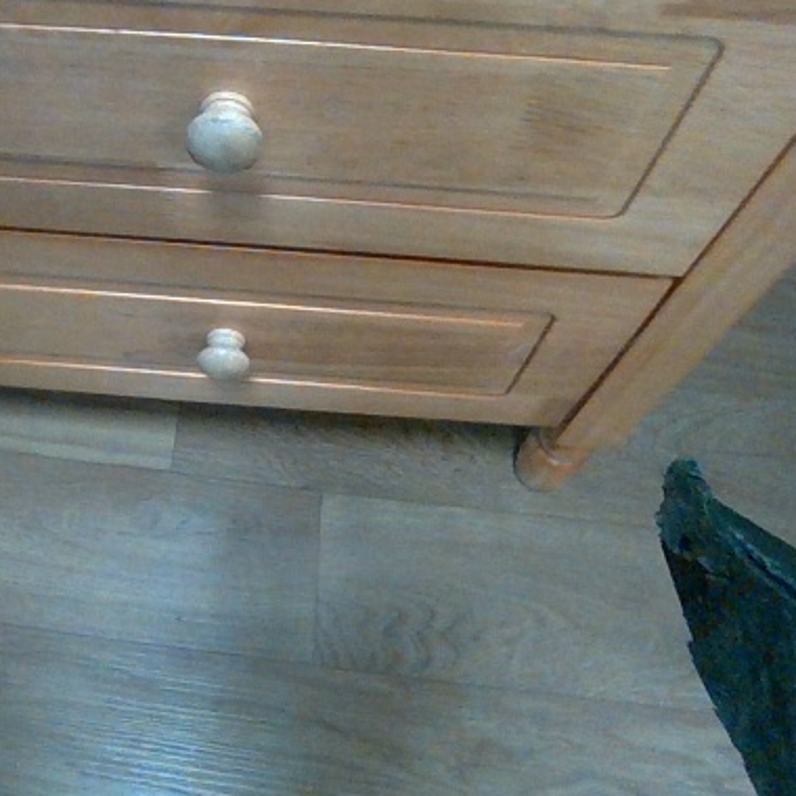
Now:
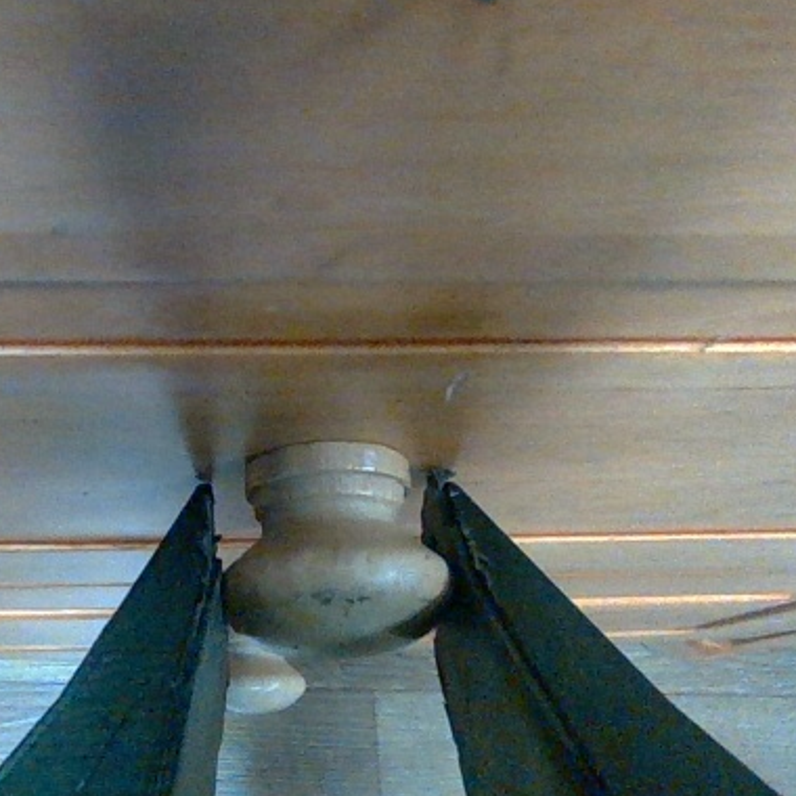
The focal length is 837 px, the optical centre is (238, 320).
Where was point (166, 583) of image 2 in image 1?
on the gripper
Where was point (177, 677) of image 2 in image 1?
on the gripper
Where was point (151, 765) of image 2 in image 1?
on the gripper
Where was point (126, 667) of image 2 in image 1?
on the gripper
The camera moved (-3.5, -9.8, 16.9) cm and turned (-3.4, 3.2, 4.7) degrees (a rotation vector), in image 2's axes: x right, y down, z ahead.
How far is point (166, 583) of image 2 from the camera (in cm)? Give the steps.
In image 1: it moves with the camera, so can't triangulate
Estimated depth ≈ 7.8 cm
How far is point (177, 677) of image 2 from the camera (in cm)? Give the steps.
In image 1: it moves with the camera, so can't triangulate
Estimated depth ≈ 6.9 cm
